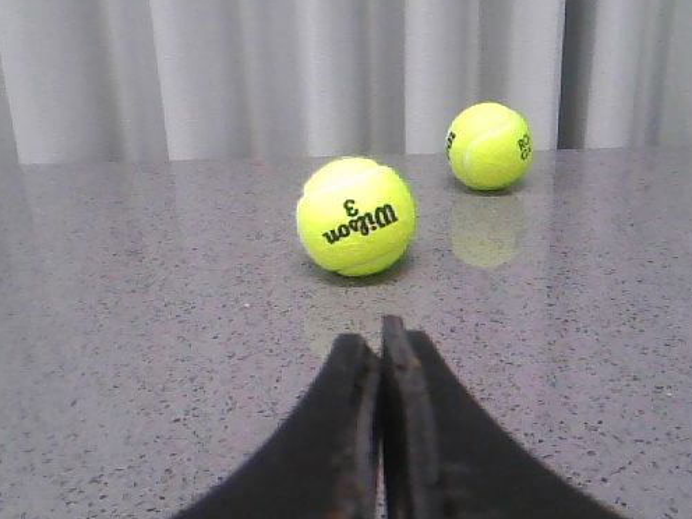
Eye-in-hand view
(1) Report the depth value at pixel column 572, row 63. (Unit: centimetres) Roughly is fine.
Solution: 64
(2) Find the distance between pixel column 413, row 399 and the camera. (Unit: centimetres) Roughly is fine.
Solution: 9
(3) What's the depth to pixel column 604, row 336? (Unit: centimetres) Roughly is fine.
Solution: 32
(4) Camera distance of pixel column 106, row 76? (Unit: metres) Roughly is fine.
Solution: 0.67
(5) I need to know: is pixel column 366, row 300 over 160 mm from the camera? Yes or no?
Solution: yes
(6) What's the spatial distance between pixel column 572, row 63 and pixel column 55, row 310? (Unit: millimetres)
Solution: 506
